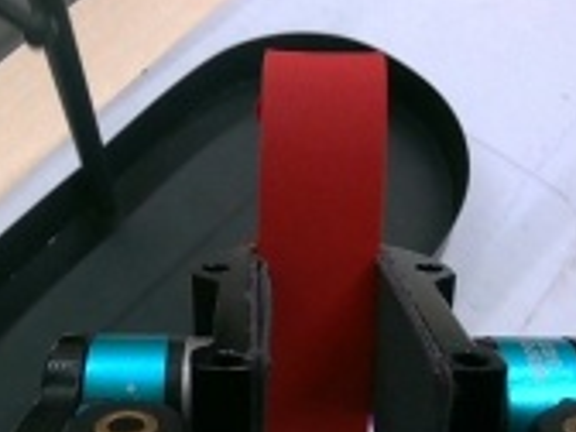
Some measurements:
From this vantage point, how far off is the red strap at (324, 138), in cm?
The depth is 9.0cm.

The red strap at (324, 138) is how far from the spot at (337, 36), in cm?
That's roughly 31.5cm.

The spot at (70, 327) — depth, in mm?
Around 336mm.

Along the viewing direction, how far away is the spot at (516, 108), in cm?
The spot at (516, 108) sits about 40.9cm away.

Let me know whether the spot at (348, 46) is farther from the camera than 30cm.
yes

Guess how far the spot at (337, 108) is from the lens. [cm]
I'd estimate 9.0cm.

